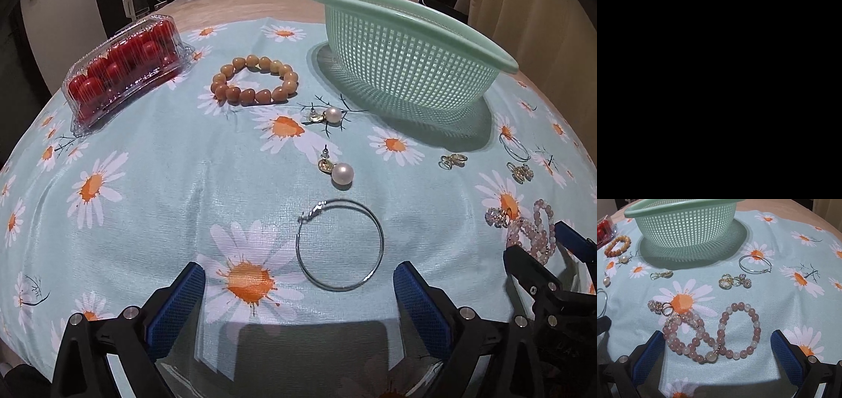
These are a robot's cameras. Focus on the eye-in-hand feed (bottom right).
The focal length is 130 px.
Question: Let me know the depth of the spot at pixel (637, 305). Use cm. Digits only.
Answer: 12.4

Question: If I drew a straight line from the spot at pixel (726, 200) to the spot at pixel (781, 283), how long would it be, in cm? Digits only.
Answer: 11.9

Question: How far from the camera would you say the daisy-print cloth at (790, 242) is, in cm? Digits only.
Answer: 19.8

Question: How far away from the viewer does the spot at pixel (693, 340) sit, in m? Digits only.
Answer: 0.104

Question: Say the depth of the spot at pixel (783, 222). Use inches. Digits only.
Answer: 10.0

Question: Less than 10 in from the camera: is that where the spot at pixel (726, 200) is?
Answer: Yep

